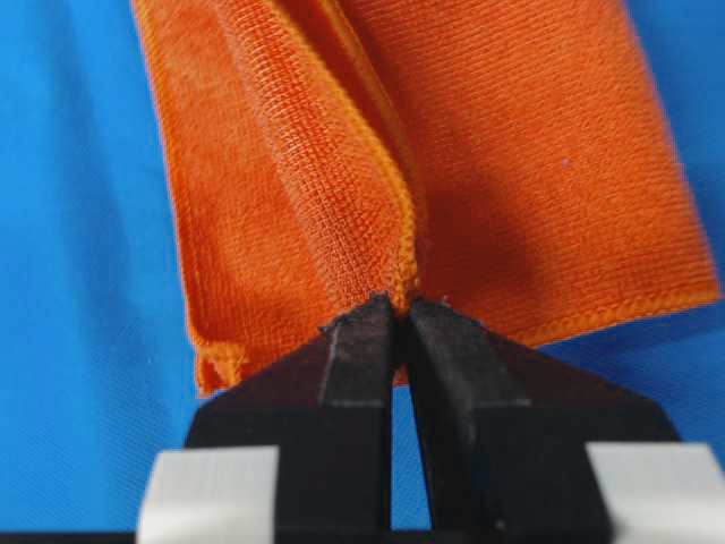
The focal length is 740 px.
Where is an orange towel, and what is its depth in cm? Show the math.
Position in the image: (469, 152)
Edge pixels: (174, 196), (665, 123)
Apparent size = sqrt((665 - 174)**2 + (196 - 123)**2) = 496 px
Physical size ~ 13.7 cm
Distance = focal length * physical size / apparent size = 740 * 13.7 / 496 = 20.4 cm
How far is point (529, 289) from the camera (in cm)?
18.9
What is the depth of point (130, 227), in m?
0.233
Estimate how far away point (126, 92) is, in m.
0.241
